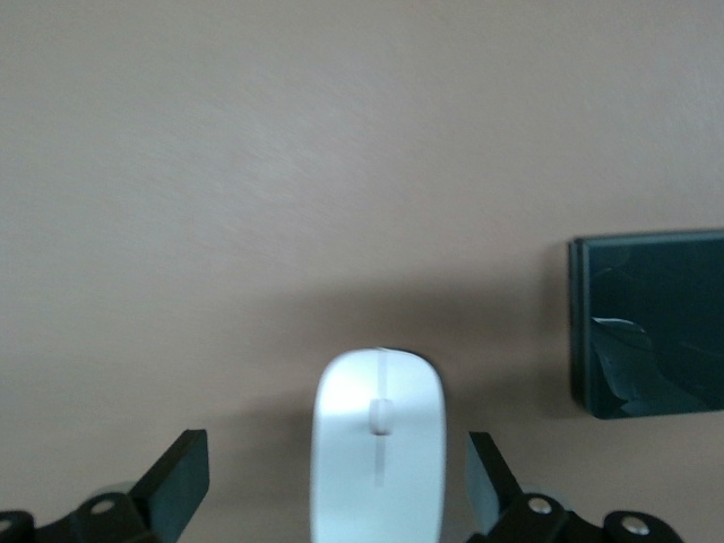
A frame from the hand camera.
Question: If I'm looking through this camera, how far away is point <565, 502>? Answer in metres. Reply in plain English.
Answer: From the lens, point <565, 502> is about 0.218 metres away.

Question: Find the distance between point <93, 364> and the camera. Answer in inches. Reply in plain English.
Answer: The distance between the lens and point <93, 364> is 8.2 inches.

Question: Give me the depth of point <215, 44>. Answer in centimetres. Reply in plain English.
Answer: Measured from the camera, point <215, 44> is 19.5 centimetres away.

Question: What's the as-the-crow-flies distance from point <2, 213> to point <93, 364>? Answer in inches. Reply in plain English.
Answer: The distance separating point <2, 213> and point <93, 364> is roughly 3.2 inches.

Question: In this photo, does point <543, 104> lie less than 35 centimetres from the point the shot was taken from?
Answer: Yes

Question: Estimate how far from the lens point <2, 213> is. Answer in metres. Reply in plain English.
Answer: Looking through the camera, point <2, 213> is about 0.201 metres away.

